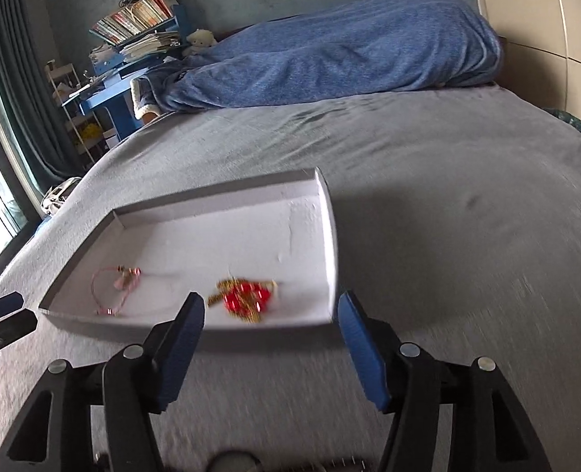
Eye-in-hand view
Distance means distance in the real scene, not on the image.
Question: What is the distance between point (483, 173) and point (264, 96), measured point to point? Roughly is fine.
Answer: around 76 centimetres

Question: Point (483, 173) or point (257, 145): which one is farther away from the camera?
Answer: point (257, 145)

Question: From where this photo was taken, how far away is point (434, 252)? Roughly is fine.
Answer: around 22 centimetres

